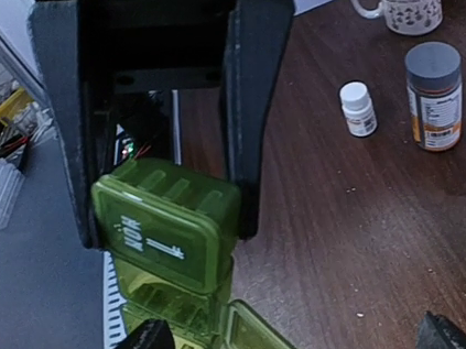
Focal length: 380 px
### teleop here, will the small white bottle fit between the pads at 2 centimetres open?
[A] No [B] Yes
A

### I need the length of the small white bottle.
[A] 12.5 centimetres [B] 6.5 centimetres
B

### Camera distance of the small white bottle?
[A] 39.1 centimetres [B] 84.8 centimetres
A

